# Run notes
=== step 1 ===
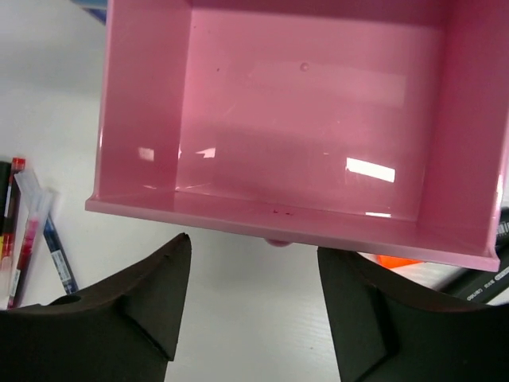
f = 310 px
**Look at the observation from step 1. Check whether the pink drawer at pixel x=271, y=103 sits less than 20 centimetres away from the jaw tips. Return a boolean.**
True

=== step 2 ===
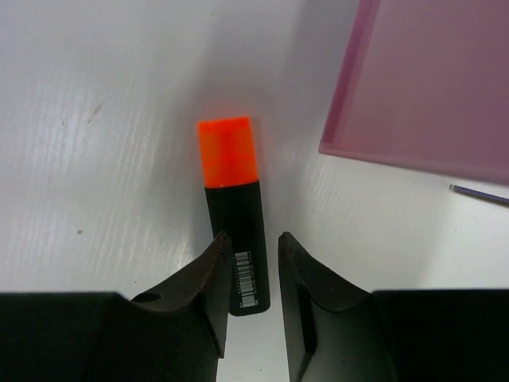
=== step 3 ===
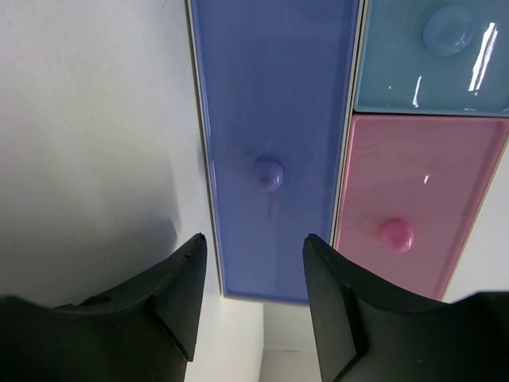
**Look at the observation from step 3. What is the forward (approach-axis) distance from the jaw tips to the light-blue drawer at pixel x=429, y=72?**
Approximately 5.8 centimetres

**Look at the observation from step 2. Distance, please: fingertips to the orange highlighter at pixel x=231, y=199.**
Approximately 2.3 centimetres

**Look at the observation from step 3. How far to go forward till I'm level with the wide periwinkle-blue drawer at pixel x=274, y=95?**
Approximately 6.6 centimetres

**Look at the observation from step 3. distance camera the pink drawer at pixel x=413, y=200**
Approximately 18.1 centimetres

